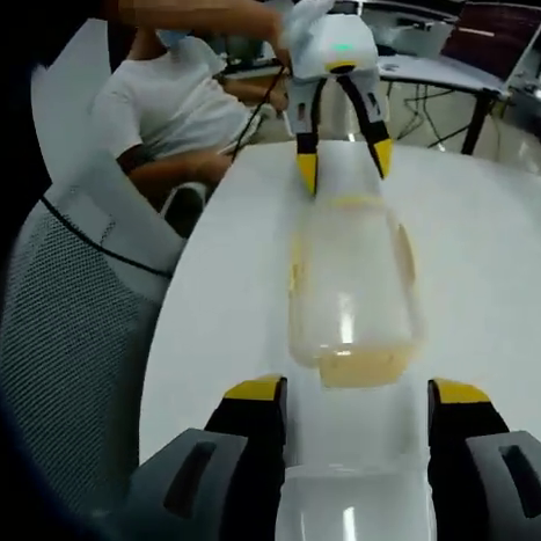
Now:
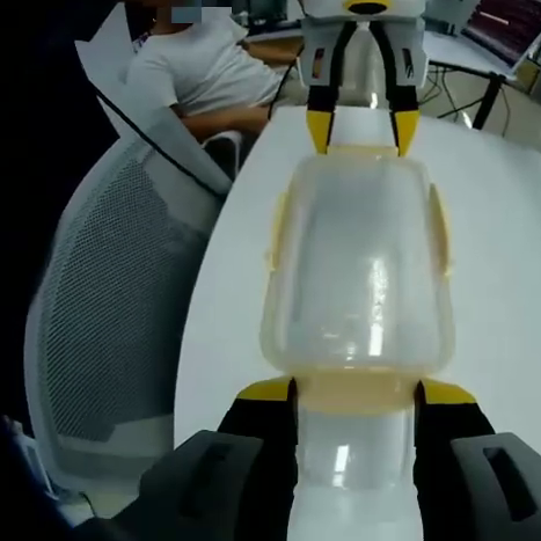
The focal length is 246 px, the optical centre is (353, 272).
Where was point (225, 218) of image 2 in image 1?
[173, 295]
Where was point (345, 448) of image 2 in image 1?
out of view
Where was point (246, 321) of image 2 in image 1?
hidden
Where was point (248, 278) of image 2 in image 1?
[202, 385]
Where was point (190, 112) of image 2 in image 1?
[157, 155]
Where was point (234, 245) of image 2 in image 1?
[183, 334]
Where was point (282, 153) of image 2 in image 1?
[243, 203]
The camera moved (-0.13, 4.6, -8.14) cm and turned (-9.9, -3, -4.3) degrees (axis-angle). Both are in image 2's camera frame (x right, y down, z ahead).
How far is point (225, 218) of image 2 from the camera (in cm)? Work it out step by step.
In image 1: (173, 295)
Lens distortion: too large to triangulate
Depth ≈ 28.8 cm
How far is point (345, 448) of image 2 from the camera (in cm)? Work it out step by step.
In image 1: out of view, so can't triangulate
Depth ≈ 18.7 cm
